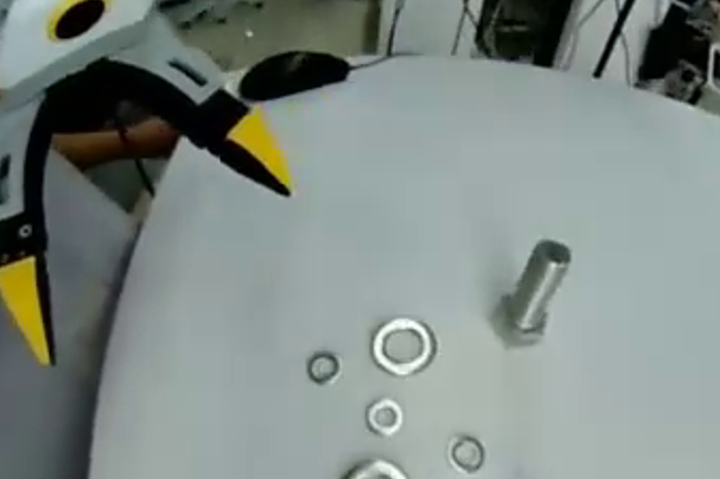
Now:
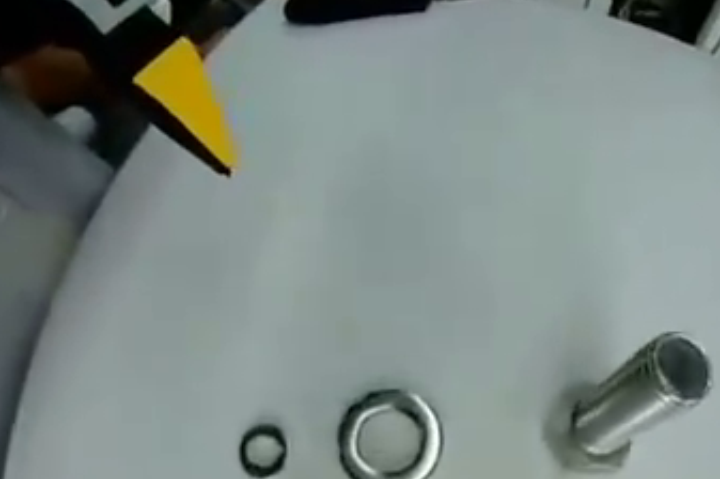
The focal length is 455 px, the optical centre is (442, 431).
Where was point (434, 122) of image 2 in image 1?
[377, 162]
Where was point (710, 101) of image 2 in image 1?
[564, 108]
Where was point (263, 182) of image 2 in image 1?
[271, 214]
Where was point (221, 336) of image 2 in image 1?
[273, 309]
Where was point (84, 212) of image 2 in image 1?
[122, 254]
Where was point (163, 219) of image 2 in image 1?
[199, 245]
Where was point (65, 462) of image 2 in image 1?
[156, 417]
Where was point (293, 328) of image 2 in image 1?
[323, 296]
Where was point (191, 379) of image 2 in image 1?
[257, 337]
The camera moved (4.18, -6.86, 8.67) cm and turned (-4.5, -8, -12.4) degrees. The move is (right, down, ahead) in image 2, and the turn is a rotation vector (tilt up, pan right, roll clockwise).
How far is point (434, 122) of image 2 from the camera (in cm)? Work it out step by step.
In image 1: (377, 162)
Lens distortion: too large to triangulate
Depth by eye ≈ 19.3 cm
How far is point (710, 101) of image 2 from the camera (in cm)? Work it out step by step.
In image 1: (564, 108)
Lens distortion: too large to triangulate
Depth by eye ≈ 22.5 cm
